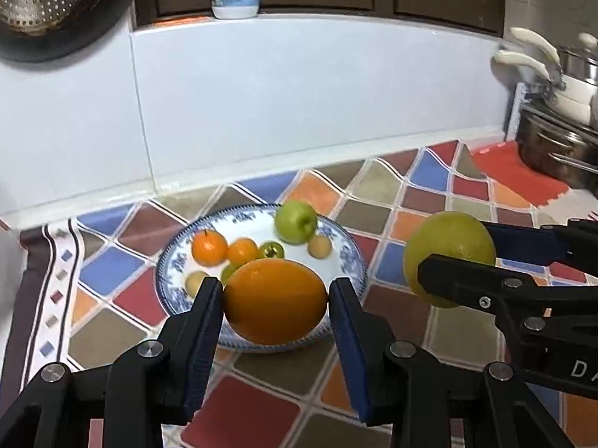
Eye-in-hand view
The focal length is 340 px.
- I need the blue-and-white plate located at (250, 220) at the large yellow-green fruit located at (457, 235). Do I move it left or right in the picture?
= right
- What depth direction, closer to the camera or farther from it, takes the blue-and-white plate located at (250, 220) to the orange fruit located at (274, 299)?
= closer
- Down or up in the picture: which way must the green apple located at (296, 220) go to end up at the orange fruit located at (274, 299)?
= down
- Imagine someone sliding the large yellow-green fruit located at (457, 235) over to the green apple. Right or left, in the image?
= left
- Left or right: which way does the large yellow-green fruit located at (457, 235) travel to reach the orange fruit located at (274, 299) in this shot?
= left
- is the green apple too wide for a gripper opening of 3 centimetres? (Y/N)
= Y
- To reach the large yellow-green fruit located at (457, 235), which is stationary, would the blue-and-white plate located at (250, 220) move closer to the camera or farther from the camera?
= closer
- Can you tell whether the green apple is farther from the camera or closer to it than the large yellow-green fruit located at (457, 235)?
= farther
